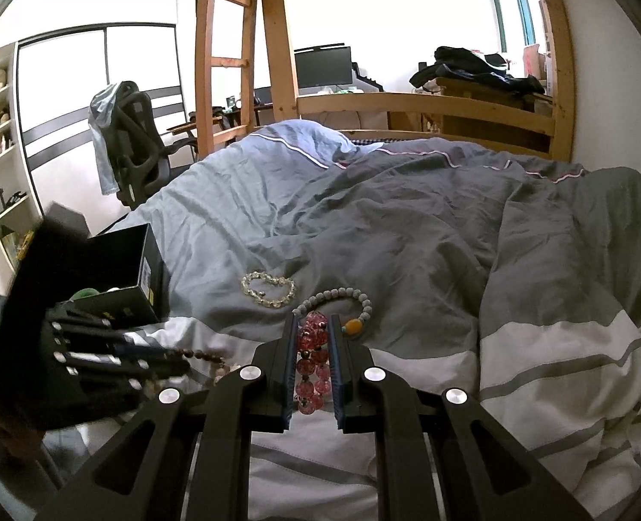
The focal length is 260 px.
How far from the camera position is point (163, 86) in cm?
183.1

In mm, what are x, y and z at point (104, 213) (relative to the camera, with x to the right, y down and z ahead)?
(-1738, -379, 1595)

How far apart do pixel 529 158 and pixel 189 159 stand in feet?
8.979

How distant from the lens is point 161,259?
315 millimetres

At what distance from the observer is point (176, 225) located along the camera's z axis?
1.208ft

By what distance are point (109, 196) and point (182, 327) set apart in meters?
2.195

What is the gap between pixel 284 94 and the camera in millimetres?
834

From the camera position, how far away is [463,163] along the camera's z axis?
531 millimetres

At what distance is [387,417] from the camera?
0.059 meters

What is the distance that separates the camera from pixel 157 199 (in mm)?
427

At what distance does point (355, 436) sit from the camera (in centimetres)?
14.0

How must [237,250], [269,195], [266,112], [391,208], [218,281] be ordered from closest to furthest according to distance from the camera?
[218,281]
[237,250]
[391,208]
[269,195]
[266,112]

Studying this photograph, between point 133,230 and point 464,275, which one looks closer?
point 464,275

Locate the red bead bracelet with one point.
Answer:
(311, 360)

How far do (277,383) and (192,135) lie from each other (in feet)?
7.979

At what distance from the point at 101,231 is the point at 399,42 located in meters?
2.752

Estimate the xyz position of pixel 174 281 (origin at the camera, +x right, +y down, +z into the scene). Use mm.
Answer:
(-177, 26, 288)

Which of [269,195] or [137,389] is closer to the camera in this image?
[137,389]
